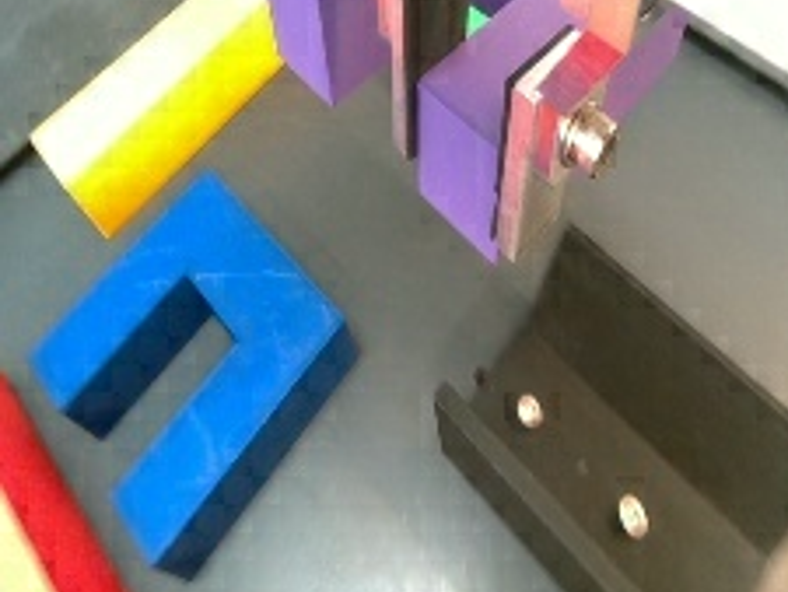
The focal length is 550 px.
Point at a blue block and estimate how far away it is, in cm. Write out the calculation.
Pixel: (208, 257)
Edges: (95, 286), (276, 461)
Apparent size = sqrt((276 - 95)^2 + (461 - 286)^2) = 252 px
Actual size: about 10.4 cm
Distance = focal length * actual size / apparent size = 550 * 10.4 / 252 = 22.7 cm
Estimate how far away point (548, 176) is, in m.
0.12
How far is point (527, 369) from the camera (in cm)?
24.4
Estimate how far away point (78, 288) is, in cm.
28.4
